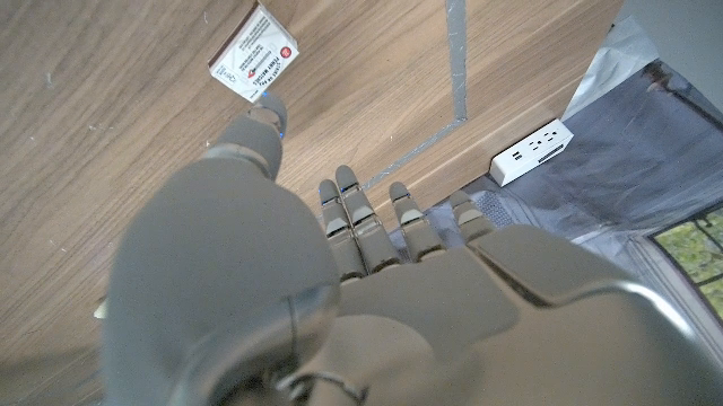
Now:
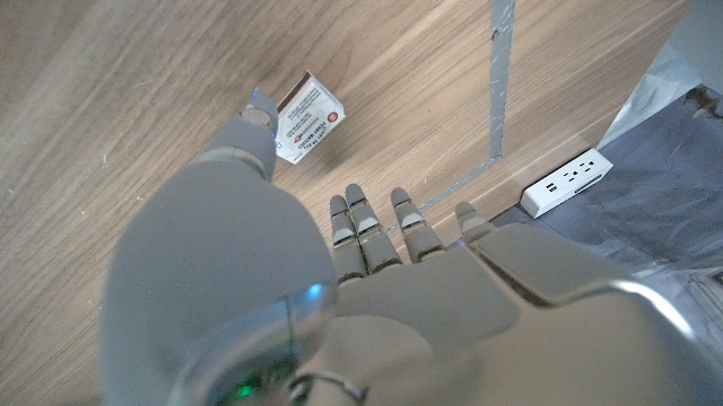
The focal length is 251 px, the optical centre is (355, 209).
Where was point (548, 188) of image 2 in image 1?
[514, 157]
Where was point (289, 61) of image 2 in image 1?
out of view
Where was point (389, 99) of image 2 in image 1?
[346, 42]
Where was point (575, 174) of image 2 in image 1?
[539, 143]
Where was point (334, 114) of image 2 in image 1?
[287, 49]
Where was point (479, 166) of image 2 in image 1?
[445, 127]
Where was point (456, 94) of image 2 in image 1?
[415, 43]
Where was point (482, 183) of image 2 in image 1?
[450, 146]
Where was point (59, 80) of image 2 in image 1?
out of view
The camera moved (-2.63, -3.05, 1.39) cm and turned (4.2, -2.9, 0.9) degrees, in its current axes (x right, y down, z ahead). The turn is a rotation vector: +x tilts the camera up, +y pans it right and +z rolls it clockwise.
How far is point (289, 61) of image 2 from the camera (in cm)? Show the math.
In image 1: out of view, so can't triangulate
Estimated depth ~ 15.2 cm
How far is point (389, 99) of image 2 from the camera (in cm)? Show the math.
In image 1: (346, 42)
Lens distortion: small, but non-square pixels can throw off triangulation
Estimated depth ~ 20.4 cm
